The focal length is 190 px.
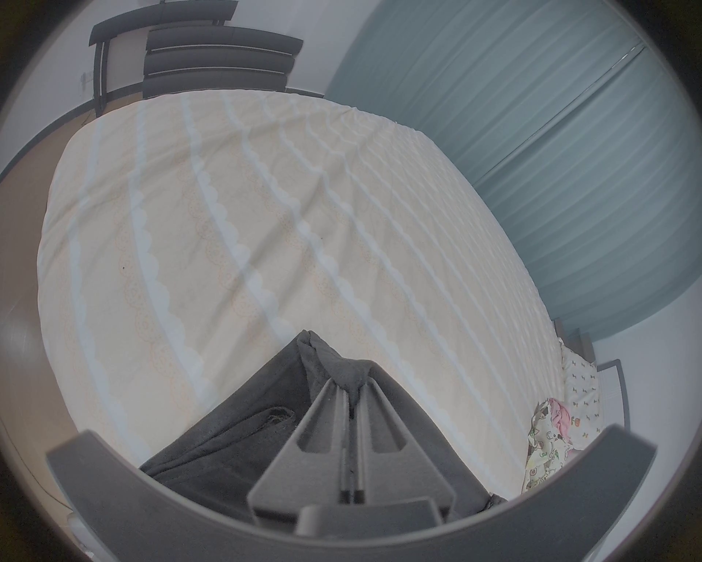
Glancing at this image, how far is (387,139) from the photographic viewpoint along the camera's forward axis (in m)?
0.497

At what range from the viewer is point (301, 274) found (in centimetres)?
18.1

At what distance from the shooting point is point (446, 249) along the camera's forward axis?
35.4cm

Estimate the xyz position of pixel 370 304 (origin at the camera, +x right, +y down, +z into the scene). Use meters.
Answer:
(0.023, 0.026, 0.207)

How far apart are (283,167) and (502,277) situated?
0.647 metres

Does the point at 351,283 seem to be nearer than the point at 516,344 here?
Yes

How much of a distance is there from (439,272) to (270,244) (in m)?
0.265

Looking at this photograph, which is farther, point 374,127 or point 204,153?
point 374,127

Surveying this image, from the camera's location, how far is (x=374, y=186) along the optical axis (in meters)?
0.319

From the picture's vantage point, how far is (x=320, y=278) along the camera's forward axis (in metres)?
0.190

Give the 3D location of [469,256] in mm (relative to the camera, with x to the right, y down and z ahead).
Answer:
(287, -61, 407)

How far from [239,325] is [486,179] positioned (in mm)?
1552

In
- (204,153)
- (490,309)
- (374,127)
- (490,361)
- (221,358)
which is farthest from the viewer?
(374,127)

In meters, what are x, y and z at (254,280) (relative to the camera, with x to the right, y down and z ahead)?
(-0.083, -0.001, 0.155)

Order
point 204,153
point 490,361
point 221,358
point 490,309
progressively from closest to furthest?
1. point 221,358
2. point 204,153
3. point 490,361
4. point 490,309

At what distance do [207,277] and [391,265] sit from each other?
0.208 m

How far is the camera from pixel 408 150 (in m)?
0.556

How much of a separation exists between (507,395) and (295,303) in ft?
1.467

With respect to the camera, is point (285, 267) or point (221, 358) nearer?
point (221, 358)

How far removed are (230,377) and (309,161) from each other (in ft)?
0.990

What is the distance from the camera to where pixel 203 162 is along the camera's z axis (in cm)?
16.9

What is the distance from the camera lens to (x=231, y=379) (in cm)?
11.7

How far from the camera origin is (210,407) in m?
0.101
